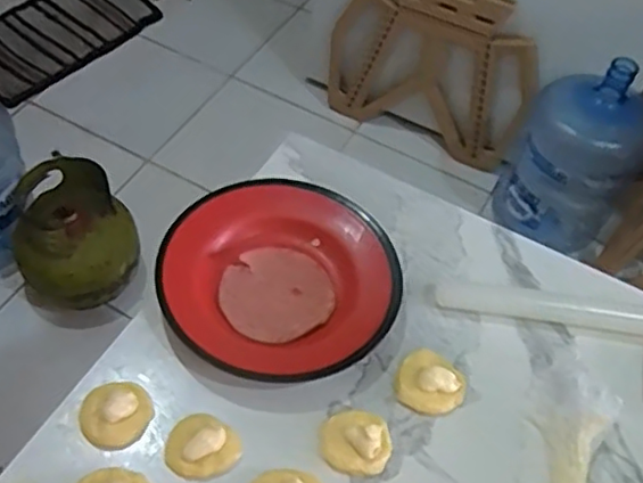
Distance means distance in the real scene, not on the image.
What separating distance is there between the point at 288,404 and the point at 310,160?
0.930 feet

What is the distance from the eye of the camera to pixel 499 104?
71.92 inches

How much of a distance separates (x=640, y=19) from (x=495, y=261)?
1093 mm

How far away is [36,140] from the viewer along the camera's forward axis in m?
1.803

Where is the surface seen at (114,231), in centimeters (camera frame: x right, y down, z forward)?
(-42.5, -2.0, 143.8)

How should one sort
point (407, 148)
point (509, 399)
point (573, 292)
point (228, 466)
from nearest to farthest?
point (228, 466) < point (509, 399) < point (573, 292) < point (407, 148)

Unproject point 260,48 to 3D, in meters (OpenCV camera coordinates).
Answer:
(-0.195, -0.596, 2.225)

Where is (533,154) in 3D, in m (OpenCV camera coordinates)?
(0.467, -0.193, 1.641)

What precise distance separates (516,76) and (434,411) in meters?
1.340

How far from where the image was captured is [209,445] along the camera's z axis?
0.546m

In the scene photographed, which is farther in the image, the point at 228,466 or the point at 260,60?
the point at 260,60

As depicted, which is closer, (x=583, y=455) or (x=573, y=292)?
(x=583, y=455)

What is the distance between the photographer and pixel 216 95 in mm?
2036

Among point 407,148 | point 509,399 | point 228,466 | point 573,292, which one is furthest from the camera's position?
point 407,148

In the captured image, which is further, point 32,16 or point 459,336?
point 32,16

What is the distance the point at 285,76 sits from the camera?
216.8 cm

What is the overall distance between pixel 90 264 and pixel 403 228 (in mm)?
900

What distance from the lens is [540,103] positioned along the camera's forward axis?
165.8 cm

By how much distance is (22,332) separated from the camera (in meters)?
1.503

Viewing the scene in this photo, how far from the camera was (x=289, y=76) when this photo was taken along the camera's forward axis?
2175mm

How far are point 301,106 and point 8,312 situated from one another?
1.000 meters

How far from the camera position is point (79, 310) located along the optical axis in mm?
1506

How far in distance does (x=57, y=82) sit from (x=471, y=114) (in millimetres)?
1131
